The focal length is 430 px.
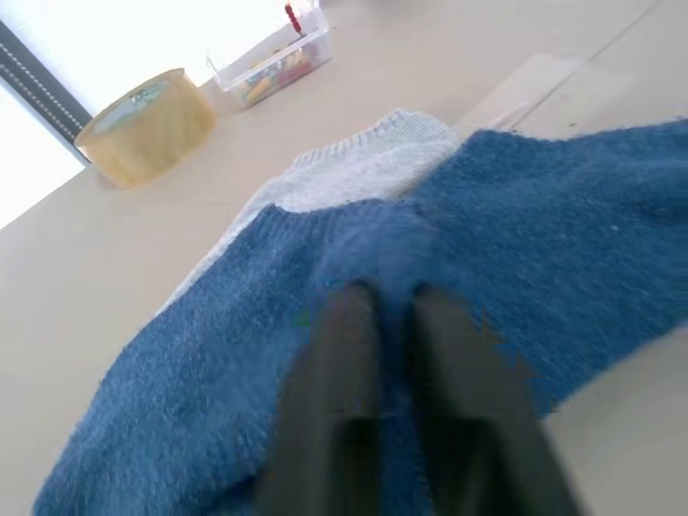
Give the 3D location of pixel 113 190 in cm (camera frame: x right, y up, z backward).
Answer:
(-20.9, 6.2, -37.7)

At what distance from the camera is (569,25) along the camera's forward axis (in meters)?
0.224

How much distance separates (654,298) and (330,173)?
0.151 meters

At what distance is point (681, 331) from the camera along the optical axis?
0.359 ft

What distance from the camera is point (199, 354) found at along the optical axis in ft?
0.435

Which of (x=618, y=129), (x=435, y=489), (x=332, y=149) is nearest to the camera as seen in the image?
(x=435, y=489)

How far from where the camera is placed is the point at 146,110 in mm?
338

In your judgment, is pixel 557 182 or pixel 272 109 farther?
pixel 272 109

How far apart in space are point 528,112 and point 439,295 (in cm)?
14.6

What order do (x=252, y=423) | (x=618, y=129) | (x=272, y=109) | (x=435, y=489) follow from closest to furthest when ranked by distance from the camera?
(x=435, y=489), (x=252, y=423), (x=618, y=129), (x=272, y=109)

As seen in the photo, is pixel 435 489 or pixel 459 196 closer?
pixel 435 489

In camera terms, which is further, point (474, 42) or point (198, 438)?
point (474, 42)

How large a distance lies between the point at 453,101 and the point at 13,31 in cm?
64.0

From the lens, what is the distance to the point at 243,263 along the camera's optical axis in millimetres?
161

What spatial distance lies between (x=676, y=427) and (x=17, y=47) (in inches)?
30.36

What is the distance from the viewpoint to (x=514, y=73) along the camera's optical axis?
21.7cm

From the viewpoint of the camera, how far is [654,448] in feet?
0.304

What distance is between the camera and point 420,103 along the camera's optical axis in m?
0.236

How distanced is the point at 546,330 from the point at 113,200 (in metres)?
0.363

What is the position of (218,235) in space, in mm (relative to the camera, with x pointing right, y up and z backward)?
(-71, 13, -236)

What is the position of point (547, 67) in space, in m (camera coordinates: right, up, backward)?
(0.100, 0.095, -0.207)

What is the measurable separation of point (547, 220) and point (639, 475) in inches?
2.76

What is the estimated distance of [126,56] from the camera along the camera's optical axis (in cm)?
61.5
